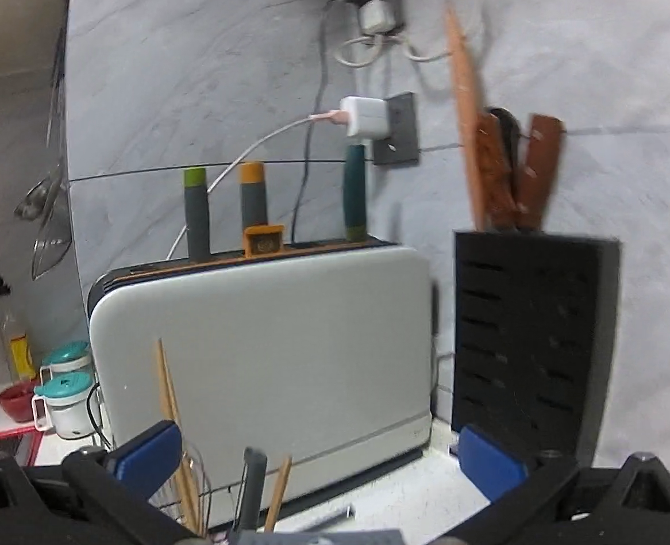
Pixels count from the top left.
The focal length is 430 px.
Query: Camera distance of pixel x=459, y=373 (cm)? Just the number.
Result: 43.4
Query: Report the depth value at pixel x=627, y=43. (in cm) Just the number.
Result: 27.1
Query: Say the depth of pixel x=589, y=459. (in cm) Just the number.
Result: 33.8
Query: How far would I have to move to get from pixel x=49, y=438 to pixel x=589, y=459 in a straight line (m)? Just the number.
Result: 0.805
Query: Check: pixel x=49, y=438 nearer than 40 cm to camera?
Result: Nope.
